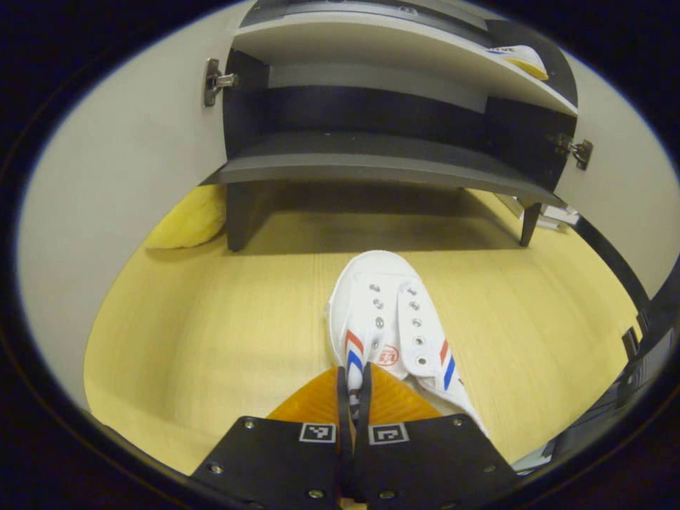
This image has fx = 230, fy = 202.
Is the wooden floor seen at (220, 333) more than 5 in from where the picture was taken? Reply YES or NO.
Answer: YES
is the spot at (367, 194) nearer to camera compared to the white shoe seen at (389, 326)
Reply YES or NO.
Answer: NO
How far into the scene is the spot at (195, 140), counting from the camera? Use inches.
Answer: 5 in
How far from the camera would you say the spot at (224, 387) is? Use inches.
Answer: 6 in
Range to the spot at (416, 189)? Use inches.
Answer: 17 in
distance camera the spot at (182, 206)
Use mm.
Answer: 212 mm
